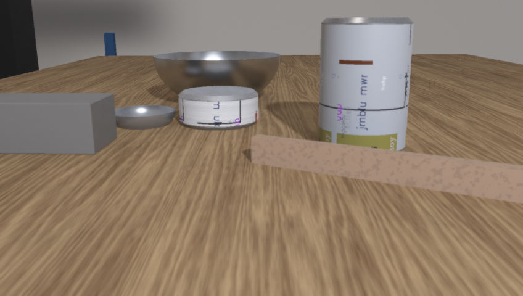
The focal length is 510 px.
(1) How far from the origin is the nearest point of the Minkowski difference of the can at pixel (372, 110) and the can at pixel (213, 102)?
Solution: 0.095 metres
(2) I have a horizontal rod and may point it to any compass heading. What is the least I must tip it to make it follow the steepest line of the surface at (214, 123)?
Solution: 90 degrees
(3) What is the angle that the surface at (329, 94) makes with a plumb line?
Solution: 0 degrees
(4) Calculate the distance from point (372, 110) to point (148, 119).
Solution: 0.233 metres
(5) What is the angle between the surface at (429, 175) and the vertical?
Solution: 0 degrees
